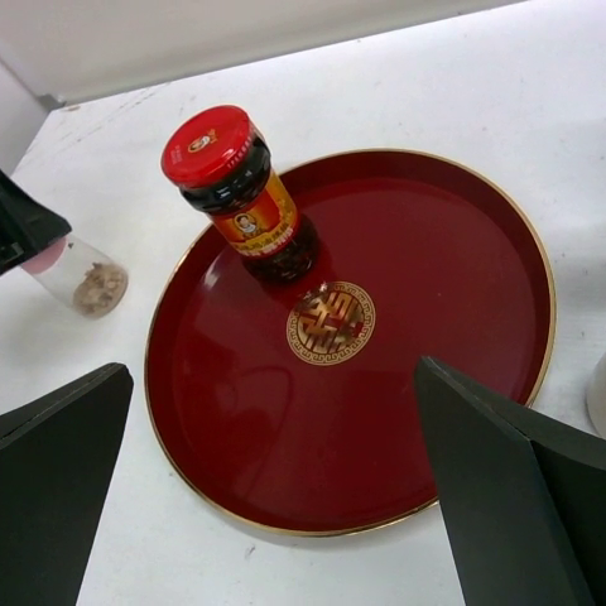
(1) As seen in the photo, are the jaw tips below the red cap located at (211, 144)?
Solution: Yes.
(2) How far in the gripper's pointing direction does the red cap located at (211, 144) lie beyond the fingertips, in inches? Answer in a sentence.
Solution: For the fingertips to be even with the red cap located at (211, 144), the arm must advance 7.8 in.
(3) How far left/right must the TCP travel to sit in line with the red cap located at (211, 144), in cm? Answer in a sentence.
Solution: Centering the tool tip on the red cap located at (211, 144) calls for a sideways translation of 4.1 cm left.
